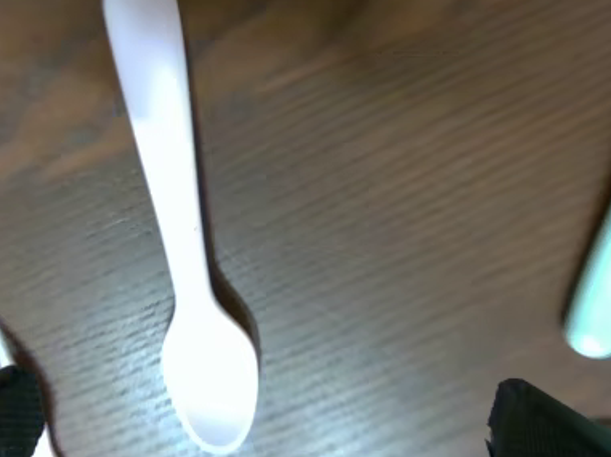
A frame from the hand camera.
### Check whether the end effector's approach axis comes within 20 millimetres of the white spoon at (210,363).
no

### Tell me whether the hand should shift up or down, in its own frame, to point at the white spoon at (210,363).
down

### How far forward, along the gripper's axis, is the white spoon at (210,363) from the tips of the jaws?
72 millimetres

